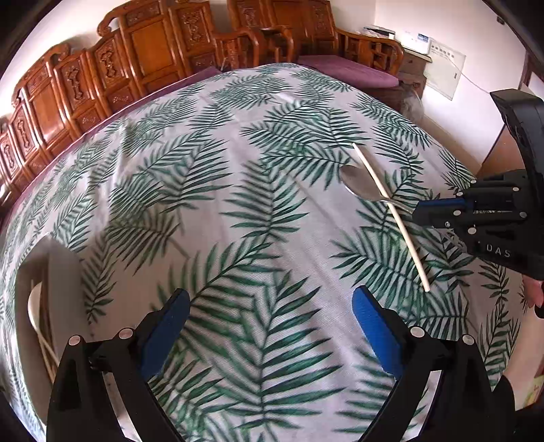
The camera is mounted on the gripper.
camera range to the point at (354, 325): 13.5 cm
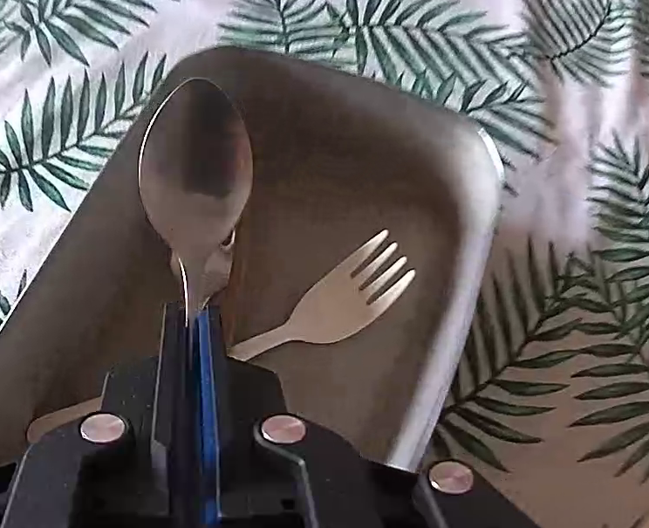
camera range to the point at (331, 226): 21.1 cm
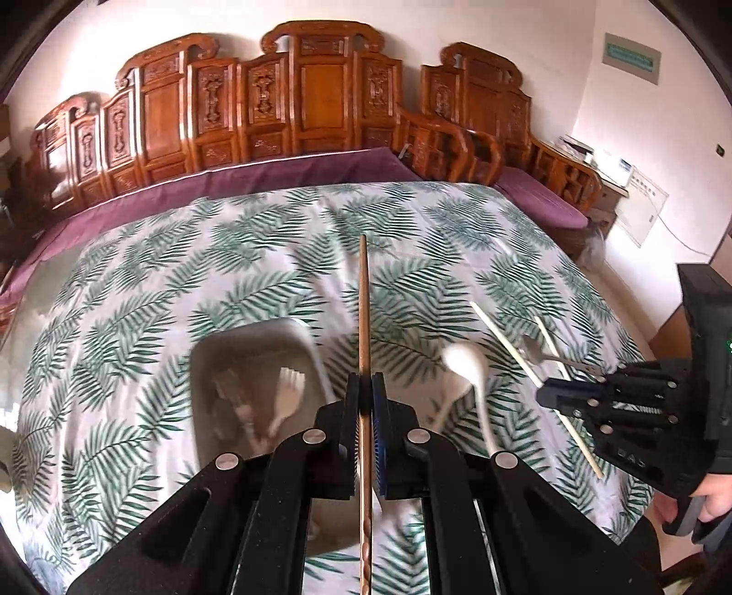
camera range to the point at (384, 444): 7.9 cm
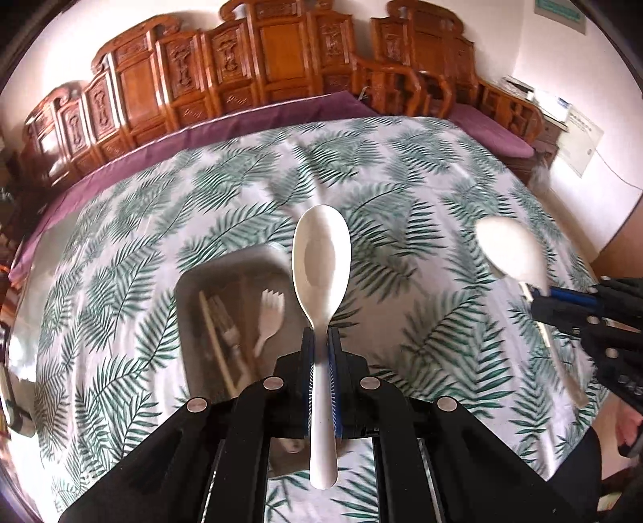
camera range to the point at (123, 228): 35.4 cm
